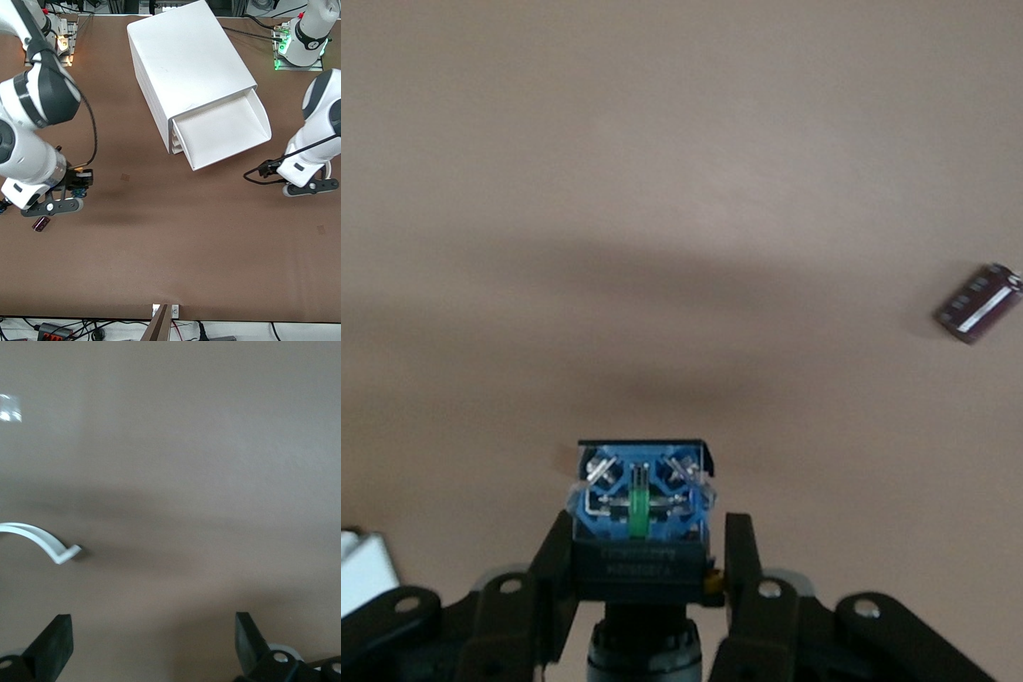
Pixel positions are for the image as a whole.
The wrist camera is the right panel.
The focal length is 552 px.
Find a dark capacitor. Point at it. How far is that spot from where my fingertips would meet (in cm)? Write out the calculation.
Where the fingertips would meet: pixel (658, 543), depth ≈ 16.4 cm
Dark capacitor: pixel (979, 302), depth ≈ 36.3 cm
Ahead = object depth − fingertip depth = 36.3 − 16.4 = 19.9 cm
Right of the fingertips ≈ 20.0 cm
Down from the fingertips ≈ -8.7 cm
Distance = √(ahead² + right² + down²) = √(19.9² + 20.0² + (-8.7)²) = 29.5 cm
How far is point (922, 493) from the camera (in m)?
0.420
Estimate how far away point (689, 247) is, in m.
0.391
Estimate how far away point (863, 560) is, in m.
0.435
